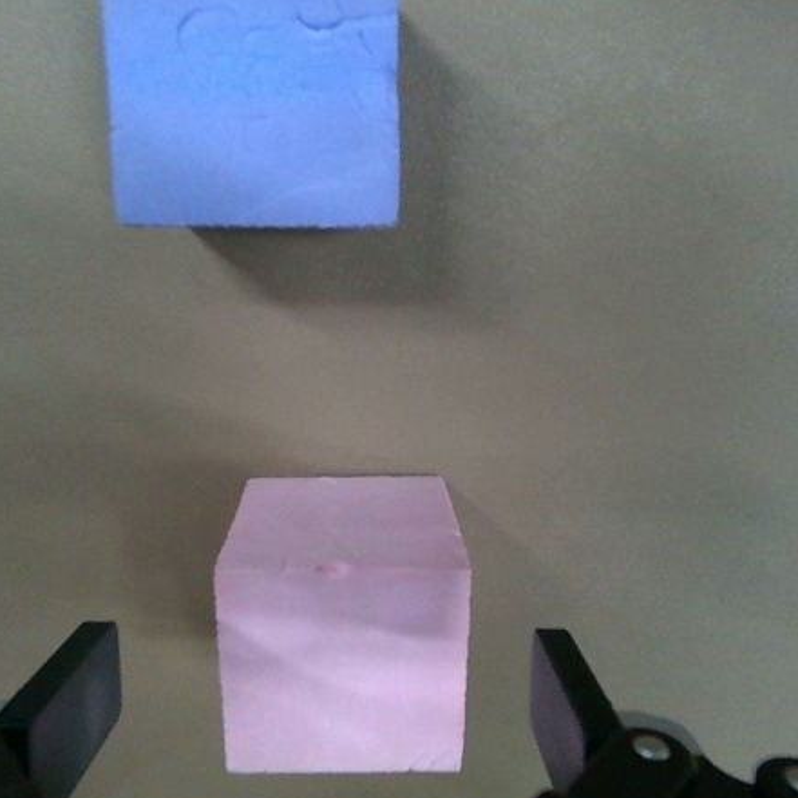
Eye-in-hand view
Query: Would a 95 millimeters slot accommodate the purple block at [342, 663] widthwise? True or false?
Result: true
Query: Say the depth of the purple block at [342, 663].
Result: approximately 161 millimeters
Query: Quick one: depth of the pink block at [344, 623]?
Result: approximately 158 millimeters
